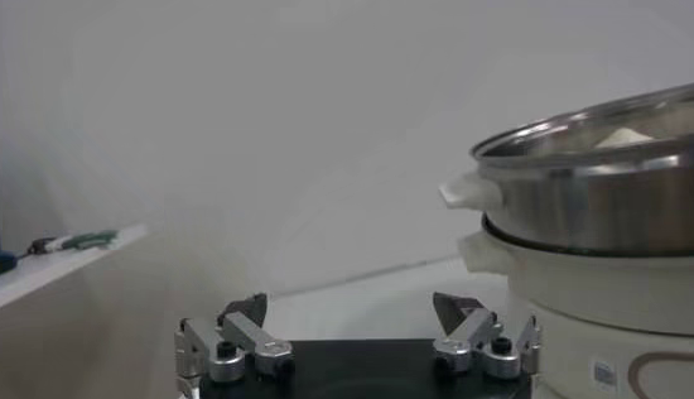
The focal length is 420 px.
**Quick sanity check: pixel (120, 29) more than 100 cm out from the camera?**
nope

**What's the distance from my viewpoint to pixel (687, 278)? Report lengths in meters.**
Pixel (687, 278) sits about 0.260 m away.

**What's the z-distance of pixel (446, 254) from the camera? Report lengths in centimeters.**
Pixel (446, 254) sits about 76.2 cm away.

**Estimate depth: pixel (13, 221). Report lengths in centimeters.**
Around 80.9 cm.

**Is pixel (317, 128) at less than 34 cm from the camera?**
nope

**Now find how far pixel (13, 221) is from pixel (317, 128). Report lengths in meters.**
About 0.656 m.

